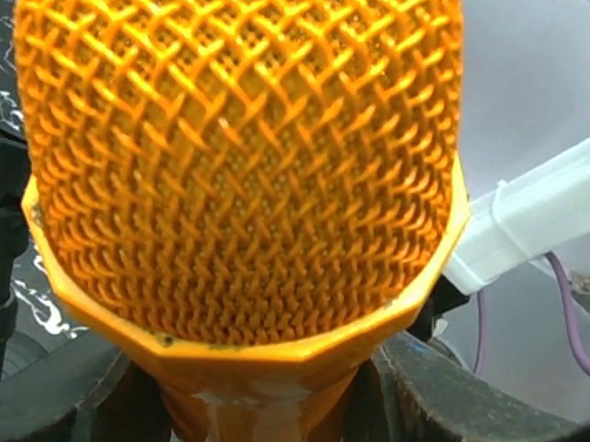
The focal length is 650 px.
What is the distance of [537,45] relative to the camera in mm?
730

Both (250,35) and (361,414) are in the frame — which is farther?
(361,414)

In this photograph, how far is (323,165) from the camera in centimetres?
5.5

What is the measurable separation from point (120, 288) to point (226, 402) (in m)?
0.02

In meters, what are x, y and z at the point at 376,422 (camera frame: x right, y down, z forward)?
(0.011, 0.027, 0.088)

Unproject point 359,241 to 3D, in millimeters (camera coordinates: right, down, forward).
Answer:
(6, 2, 60)

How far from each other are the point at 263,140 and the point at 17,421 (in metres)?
0.04

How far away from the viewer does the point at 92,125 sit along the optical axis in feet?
0.18

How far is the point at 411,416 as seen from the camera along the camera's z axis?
0.08 metres

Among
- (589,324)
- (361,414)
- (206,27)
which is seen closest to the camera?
(206,27)

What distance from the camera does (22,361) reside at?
507 millimetres

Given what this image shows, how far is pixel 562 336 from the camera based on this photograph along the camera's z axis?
78.8 centimetres

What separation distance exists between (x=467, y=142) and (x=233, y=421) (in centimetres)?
79.6

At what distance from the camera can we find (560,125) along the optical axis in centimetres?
77.5

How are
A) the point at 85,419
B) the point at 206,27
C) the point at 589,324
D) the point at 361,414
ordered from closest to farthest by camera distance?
the point at 206,27
the point at 85,419
the point at 361,414
the point at 589,324

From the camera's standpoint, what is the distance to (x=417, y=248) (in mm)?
67

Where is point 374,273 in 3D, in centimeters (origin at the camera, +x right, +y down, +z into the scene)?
(0.8, 0.5, 6.4)

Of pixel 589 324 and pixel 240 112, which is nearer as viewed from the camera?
pixel 240 112

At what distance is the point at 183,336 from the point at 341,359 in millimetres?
17

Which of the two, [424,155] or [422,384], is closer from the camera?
[424,155]

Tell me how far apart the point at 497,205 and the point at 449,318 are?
0.24 m

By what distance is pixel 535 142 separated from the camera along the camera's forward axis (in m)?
0.80

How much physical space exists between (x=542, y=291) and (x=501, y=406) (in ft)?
2.63
